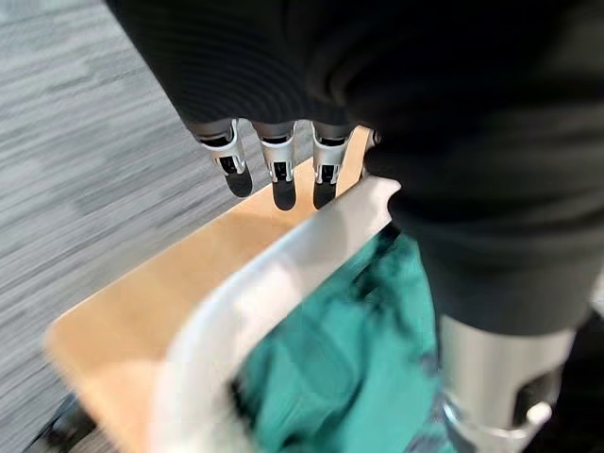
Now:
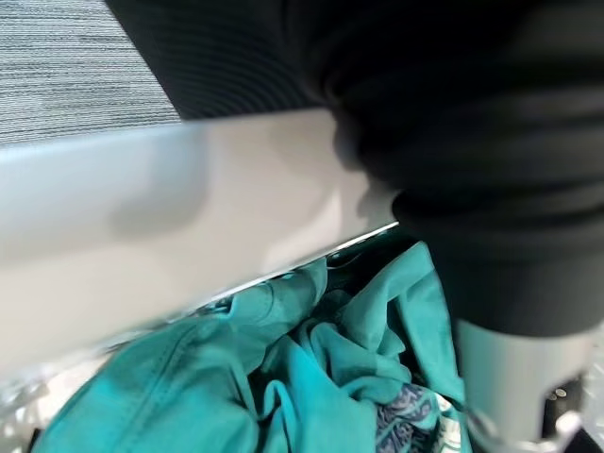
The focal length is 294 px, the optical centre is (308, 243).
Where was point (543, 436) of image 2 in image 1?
on the gripper
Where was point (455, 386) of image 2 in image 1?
hidden
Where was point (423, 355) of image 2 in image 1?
hidden
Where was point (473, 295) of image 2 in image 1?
on the gripper
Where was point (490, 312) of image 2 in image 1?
on the gripper
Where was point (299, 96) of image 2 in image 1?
on the gripper
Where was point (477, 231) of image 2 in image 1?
on the gripper
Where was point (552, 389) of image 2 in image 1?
on the gripper
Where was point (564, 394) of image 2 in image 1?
on the gripper
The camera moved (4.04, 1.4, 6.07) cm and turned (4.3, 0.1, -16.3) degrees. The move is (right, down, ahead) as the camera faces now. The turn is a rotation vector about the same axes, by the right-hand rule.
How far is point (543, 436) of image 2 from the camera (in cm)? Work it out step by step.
In image 1: it moves with the camera, so can't triangulate
Depth by eye ≈ 7.0 cm
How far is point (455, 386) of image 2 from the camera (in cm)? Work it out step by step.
In image 1: hidden, so can't triangulate
Depth by eye ≈ 15.2 cm
